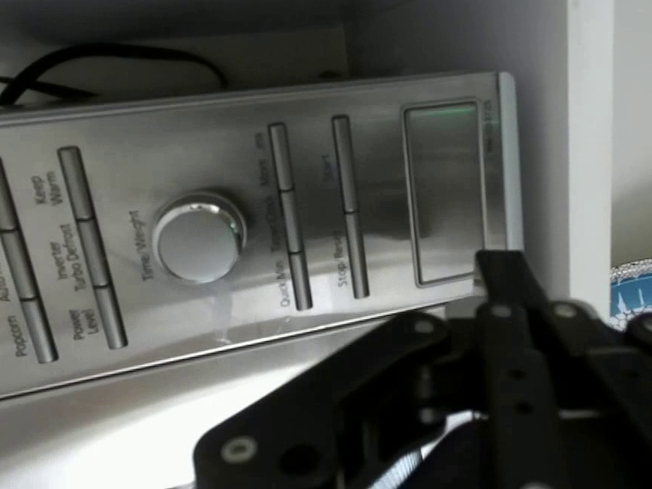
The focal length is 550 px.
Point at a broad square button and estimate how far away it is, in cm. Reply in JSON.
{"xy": [445, 192], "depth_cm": 20.7}
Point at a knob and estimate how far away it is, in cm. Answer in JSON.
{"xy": [199, 241], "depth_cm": 17.0}
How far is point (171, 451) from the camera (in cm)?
19.2
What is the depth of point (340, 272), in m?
0.202
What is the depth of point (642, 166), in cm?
67.3
